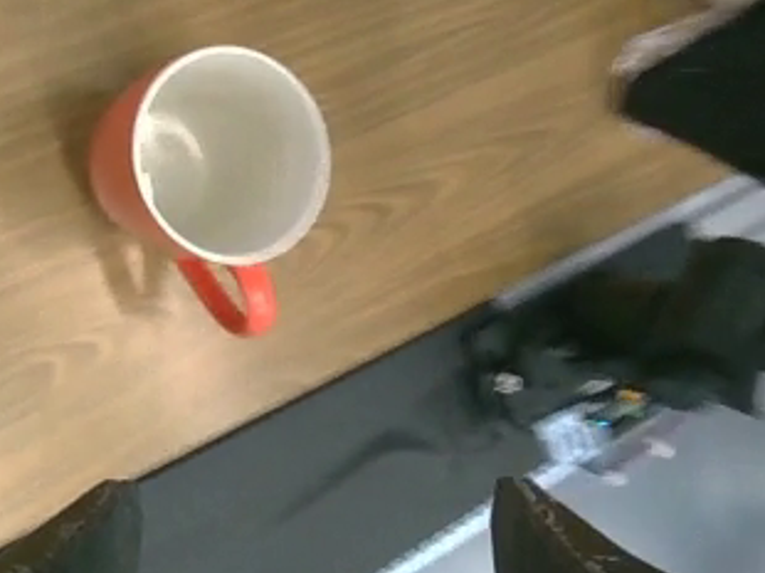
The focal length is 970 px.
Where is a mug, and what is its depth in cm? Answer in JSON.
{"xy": [208, 151], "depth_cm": 46.7}
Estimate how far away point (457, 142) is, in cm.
54.8
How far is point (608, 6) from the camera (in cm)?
58.9
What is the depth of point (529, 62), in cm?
56.5
